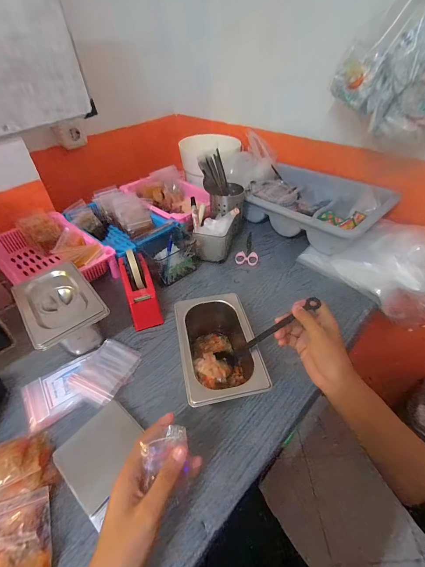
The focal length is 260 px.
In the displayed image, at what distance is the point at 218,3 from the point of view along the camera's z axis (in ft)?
2.481

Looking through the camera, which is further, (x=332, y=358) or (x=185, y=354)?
(x=185, y=354)

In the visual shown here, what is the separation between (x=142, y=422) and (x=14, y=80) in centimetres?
75.0

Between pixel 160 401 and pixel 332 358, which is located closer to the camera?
pixel 332 358

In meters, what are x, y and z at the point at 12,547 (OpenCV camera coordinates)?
(-0.215, 0.284, 0.278)

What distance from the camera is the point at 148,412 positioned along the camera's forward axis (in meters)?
0.407

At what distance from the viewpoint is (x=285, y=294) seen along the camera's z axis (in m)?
0.602

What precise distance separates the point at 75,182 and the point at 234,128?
23.30 inches

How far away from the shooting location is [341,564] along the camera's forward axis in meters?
0.837

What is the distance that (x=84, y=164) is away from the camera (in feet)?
3.007

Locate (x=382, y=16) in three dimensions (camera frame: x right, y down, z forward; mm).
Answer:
(335, -527, 525)

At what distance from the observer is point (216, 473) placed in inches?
13.88

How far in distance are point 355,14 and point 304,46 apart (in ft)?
0.458

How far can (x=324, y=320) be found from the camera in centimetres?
37.5

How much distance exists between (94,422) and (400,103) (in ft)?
2.738

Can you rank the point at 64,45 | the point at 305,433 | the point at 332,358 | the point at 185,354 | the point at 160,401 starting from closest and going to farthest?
the point at 332,358, the point at 185,354, the point at 160,401, the point at 64,45, the point at 305,433

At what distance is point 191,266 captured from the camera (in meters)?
0.637

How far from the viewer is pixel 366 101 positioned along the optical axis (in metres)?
0.603

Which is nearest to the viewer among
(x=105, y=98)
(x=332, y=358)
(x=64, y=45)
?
(x=332, y=358)

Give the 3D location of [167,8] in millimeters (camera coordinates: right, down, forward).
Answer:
(-132, -805, 777)

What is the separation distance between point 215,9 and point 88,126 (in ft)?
1.675

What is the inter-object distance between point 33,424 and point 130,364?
6.19 inches

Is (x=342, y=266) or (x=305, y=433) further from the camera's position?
(x=305, y=433)
